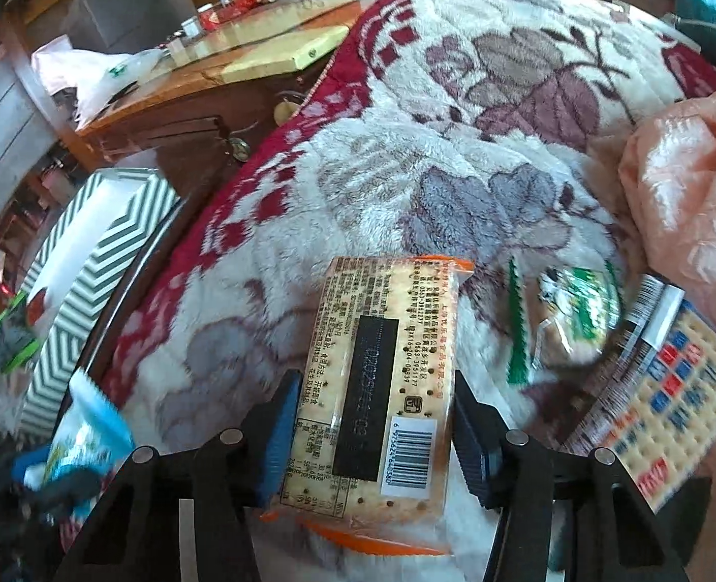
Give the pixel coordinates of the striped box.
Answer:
[97,286]

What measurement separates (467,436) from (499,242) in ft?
0.395

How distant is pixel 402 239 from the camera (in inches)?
6.72

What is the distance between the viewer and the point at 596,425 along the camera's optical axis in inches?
3.62

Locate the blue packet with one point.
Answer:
(87, 429)

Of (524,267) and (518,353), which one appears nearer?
(518,353)

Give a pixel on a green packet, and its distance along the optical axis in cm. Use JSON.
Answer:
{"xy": [574, 317], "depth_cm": 11.5}

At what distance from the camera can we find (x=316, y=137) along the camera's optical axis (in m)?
0.241

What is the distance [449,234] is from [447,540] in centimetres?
15.5

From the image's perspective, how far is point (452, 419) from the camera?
92 millimetres

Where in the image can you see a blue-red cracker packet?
[681,393]

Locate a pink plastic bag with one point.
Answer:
(707, 185)

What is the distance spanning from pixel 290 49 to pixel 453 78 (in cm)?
27.5

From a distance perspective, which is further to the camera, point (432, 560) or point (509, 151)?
point (509, 151)

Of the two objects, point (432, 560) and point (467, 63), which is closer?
point (432, 560)

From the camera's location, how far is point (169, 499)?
5.9 centimetres

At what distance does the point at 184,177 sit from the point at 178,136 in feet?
1.897

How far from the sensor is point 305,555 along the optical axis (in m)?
0.099

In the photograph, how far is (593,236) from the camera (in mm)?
160

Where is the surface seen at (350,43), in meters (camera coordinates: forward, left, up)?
(0.279, 0.013, 0.285)

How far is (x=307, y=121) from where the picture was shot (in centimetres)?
26.7

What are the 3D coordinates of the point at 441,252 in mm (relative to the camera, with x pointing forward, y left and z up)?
(164, -45, 21)
